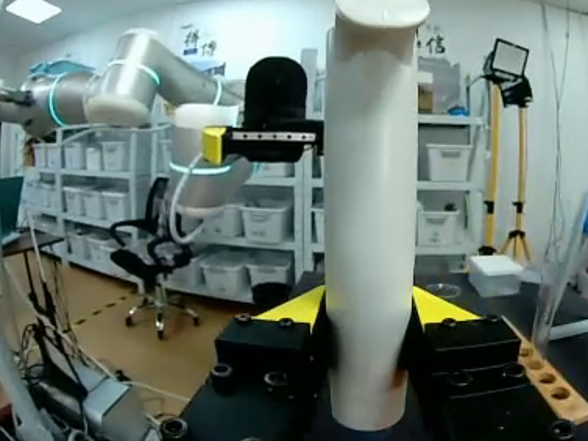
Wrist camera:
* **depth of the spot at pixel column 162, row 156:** 230.2 centimetres.
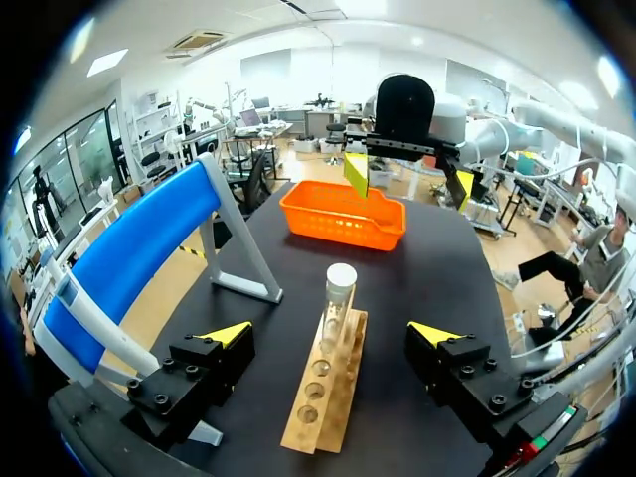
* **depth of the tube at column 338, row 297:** 15.4 centimetres.
